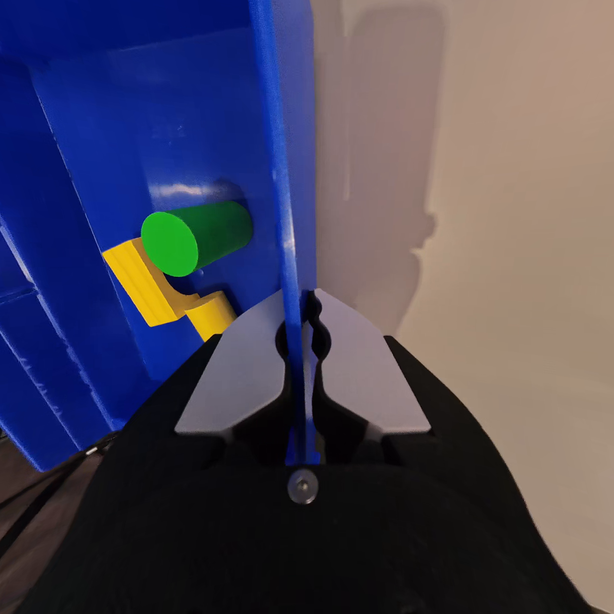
the spot at x=384, y=411 / the spot at x=385, y=155 distance (cm): 15
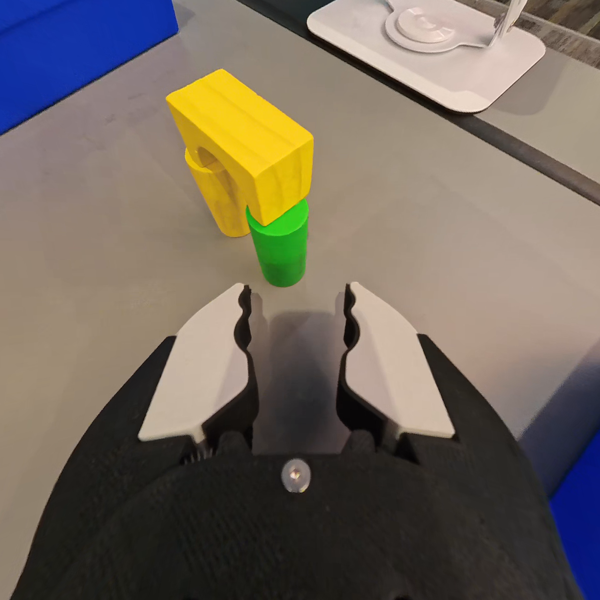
the spot at x=412, y=76 / the spot at x=332, y=119 distance (cm): 10
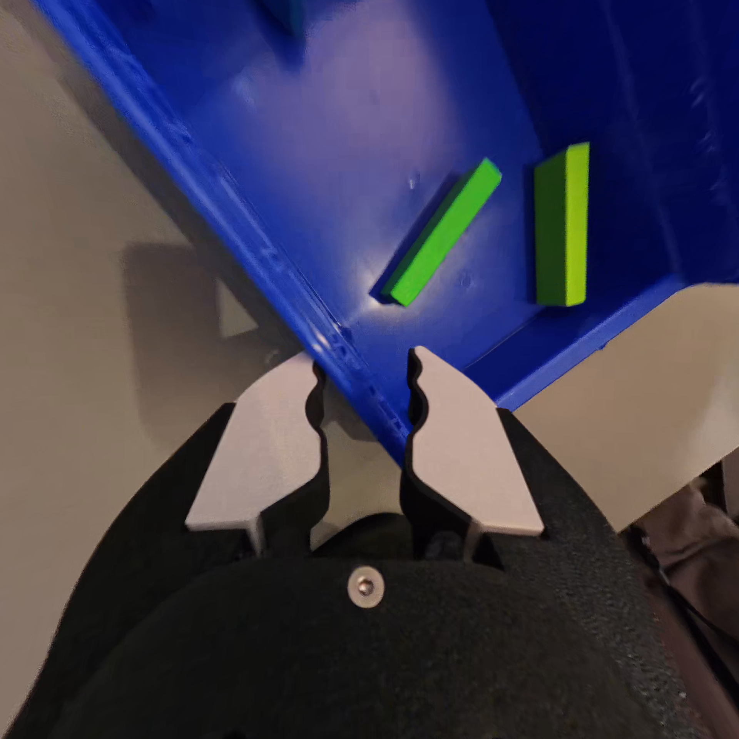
the spot at x=324, y=423 / the spot at x=557, y=45 distance (cm): 26
